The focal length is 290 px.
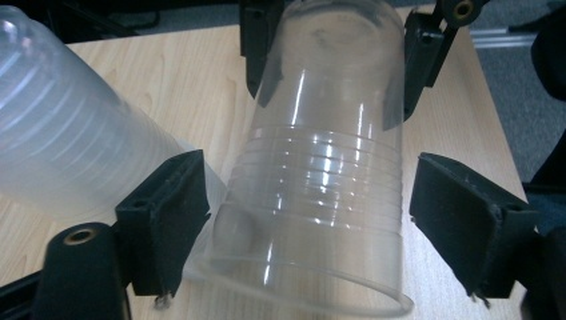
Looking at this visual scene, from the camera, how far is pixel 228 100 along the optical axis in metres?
0.30

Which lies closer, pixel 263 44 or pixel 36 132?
pixel 36 132

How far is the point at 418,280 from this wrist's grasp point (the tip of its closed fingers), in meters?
0.14

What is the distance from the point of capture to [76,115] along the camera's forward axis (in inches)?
3.59

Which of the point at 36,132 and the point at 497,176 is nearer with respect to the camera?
the point at 36,132

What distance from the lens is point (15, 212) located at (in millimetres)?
284

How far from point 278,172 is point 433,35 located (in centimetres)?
6.6

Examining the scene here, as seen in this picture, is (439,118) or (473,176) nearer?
(473,176)

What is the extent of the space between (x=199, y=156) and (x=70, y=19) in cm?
147.5

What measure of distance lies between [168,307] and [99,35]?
146.9cm

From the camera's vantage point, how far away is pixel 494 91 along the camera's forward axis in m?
0.90

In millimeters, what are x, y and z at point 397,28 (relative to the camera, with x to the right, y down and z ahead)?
(41, -47, 102)

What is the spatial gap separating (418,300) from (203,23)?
4.637 ft

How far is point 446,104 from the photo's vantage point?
256 mm

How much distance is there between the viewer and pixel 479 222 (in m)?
0.07

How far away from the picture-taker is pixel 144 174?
0.391ft

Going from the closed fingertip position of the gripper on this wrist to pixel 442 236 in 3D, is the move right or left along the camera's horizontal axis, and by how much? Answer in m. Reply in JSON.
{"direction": "right", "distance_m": 0.037}

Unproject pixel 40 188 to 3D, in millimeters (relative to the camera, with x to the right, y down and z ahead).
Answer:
(-82, 10, 97)

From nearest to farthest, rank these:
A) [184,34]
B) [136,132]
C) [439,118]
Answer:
[136,132], [439,118], [184,34]

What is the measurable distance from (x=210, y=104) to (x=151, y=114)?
0.07 meters

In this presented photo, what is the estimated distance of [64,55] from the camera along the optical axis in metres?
0.09

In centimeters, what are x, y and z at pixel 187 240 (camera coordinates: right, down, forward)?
(-2.8, 2.3, 8.4)

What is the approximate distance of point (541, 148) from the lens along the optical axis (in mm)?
795

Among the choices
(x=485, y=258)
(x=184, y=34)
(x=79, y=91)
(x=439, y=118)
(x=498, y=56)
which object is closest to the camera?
(x=485, y=258)

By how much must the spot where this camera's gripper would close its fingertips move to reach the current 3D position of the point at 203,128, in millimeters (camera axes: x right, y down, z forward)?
(-90, -40, 180)

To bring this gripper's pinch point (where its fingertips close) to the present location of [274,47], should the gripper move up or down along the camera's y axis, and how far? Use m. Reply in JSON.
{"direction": "up", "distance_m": 0.050}

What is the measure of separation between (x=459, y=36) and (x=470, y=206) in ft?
0.96
